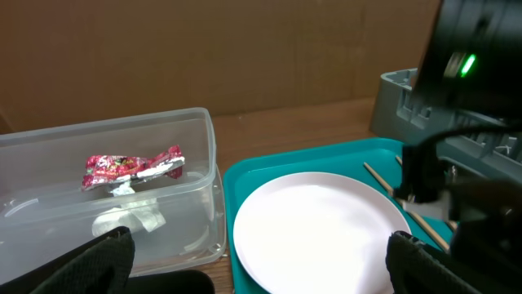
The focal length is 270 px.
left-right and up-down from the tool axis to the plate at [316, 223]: Right by 0.06m, then down by 0.14m.
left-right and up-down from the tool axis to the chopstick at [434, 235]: Right by 0.19m, then down by 0.14m.
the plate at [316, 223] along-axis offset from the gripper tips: 0.17m.
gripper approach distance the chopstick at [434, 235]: 0.14m.
